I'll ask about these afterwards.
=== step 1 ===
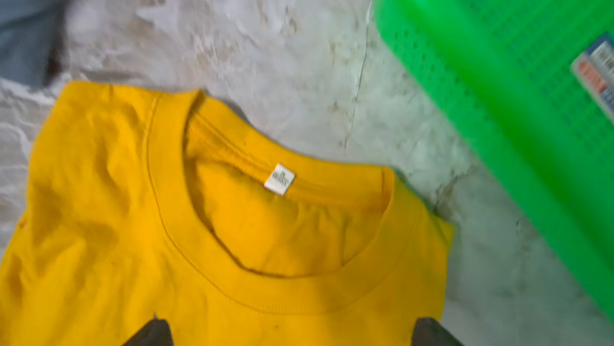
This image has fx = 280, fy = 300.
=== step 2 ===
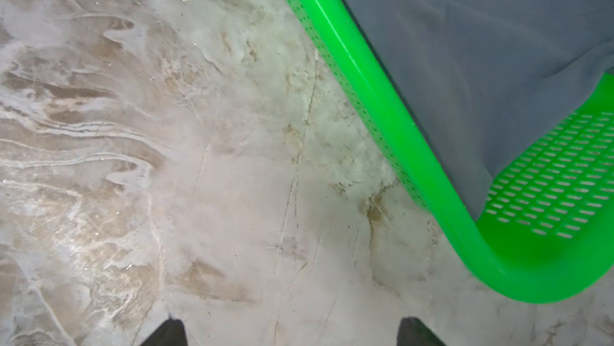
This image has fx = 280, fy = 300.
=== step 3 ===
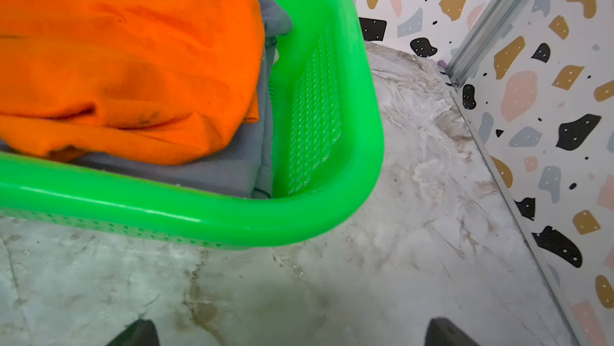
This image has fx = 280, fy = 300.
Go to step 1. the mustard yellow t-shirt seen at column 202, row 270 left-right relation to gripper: left
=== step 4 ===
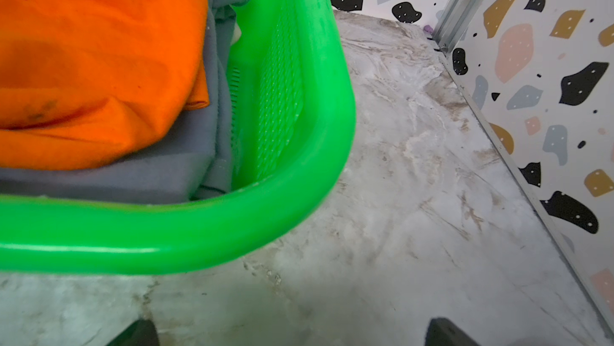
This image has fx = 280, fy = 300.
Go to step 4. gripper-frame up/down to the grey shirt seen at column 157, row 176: up 38 mm
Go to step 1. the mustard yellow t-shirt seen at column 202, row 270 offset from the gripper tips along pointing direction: 73 mm
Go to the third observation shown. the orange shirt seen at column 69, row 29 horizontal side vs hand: left
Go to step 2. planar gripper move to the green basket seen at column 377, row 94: right 39 mm, up 57 mm
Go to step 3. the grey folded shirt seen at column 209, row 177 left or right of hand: left
